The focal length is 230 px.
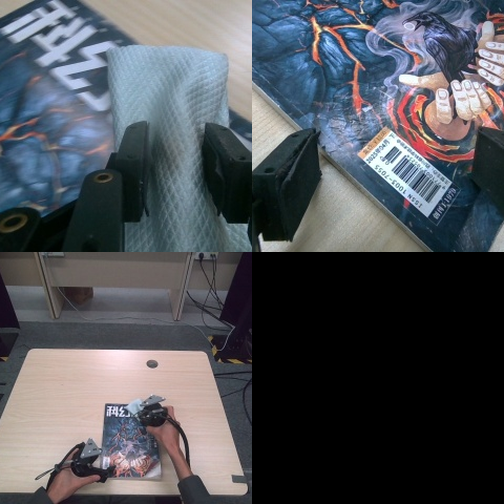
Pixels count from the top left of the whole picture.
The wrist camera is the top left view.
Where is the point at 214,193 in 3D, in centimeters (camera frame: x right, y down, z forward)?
(3.2, 2.4, 7.8)

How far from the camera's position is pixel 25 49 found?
143 mm

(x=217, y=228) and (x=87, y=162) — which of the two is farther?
(x=87, y=162)

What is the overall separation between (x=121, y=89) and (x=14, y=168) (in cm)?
6.2

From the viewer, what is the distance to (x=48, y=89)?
0.131 meters

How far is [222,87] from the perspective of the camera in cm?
10.7

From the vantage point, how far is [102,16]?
160 mm

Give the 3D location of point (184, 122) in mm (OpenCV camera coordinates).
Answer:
(24, -2, 93)

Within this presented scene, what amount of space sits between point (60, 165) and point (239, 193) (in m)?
0.081

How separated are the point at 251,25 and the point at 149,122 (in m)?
0.143

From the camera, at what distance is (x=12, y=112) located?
0.410 ft

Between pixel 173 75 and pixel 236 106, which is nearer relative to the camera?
pixel 173 75

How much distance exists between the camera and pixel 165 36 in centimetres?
16.5

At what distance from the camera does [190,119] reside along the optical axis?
3.71 inches

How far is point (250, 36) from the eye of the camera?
6.71 inches

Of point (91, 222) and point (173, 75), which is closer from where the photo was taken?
point (91, 222)

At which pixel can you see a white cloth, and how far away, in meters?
(169,105), 0.098 meters

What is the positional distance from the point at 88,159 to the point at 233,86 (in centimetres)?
10.7
